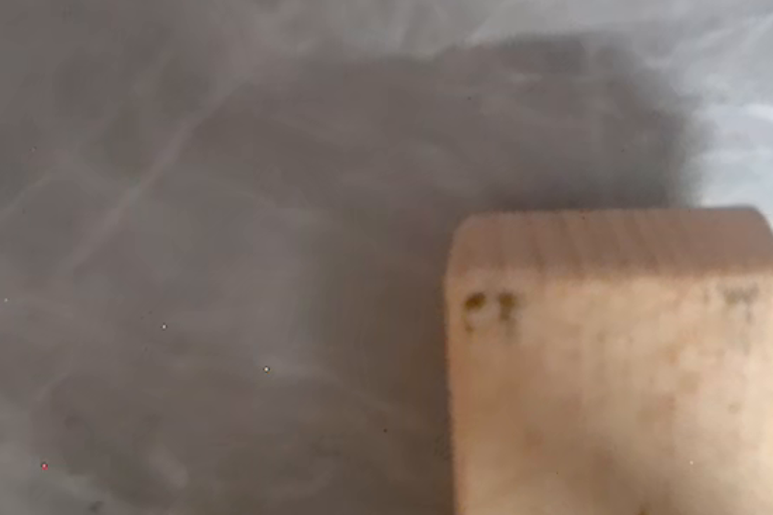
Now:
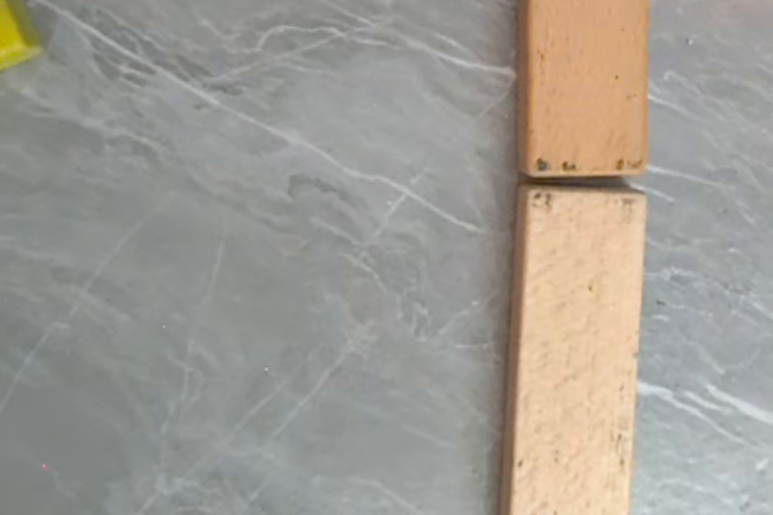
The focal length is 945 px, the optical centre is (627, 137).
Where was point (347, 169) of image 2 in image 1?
out of view
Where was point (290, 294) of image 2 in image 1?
out of view
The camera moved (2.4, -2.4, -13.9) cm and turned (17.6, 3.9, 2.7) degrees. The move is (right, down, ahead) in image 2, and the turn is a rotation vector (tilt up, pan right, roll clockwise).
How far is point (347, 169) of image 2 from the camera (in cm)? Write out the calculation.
Same point in image 1: out of view, so can't triangulate
Estimated depth: about 22.0 cm
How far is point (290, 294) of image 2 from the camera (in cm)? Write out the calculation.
Same point in image 1: out of view, so can't triangulate
Estimated depth: about 21.7 cm
